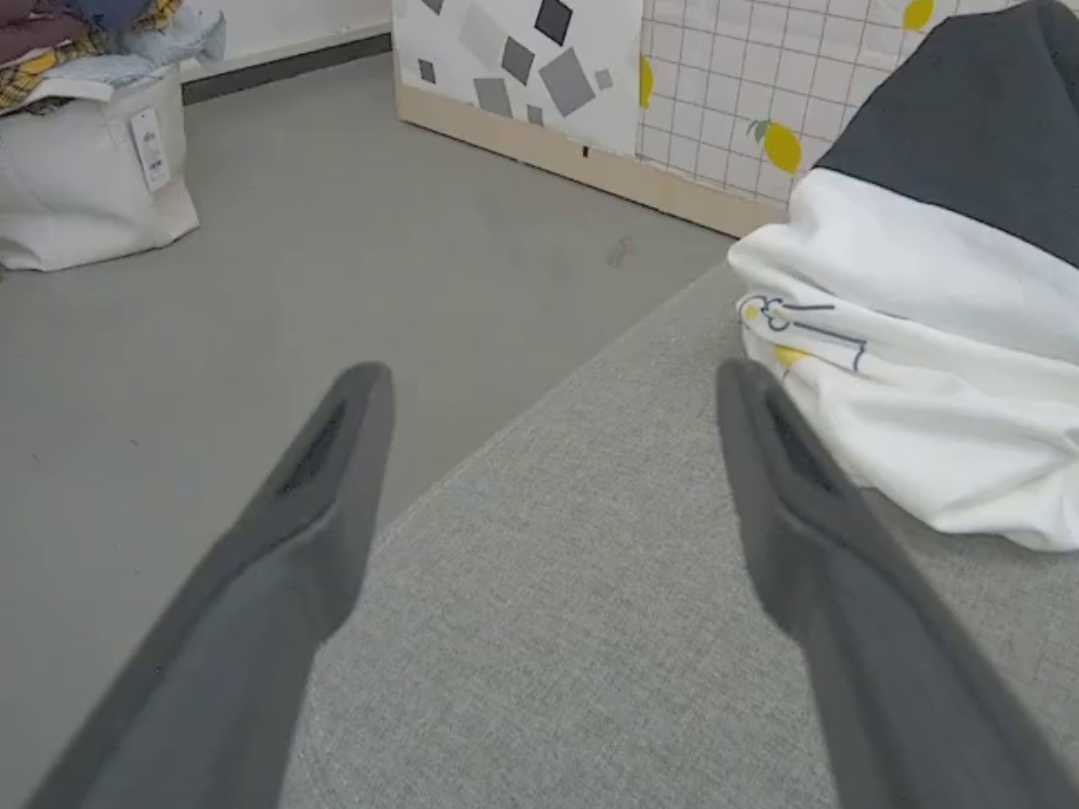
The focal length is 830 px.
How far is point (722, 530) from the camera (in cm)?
29.6
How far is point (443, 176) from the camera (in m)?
1.49
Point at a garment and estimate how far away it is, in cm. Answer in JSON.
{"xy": [981, 136], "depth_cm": 31.1}
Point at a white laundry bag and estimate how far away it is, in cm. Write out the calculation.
Location: (52, 181)
Edges: (47, 113), (92, 262)
Size in pixels = √((92 − 47)² + (262 − 113)²) = 156 px
True size ≈ 22.9 cm
Depth = focal length × true size ÷ size in pixels = 830 × 22.9 ÷ 156 = 121.8 cm
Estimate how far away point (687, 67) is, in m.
1.19
